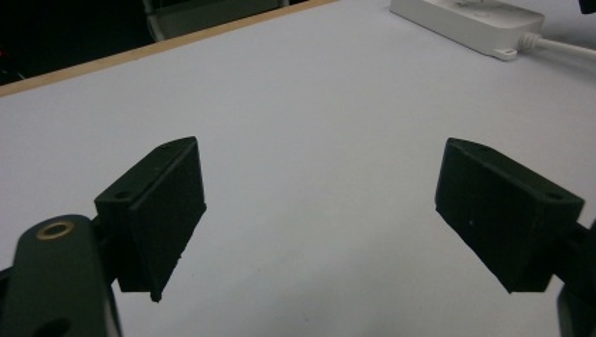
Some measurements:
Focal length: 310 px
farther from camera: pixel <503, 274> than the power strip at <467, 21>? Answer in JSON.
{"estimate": false}

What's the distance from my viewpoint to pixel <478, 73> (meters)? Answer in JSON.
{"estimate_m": 0.320}

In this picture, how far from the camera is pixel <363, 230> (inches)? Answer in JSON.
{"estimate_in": 7.5}

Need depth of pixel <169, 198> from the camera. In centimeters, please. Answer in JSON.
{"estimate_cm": 7.9}

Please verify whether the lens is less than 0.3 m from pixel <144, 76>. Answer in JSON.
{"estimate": false}

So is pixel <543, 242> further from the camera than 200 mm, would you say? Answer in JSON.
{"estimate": false}

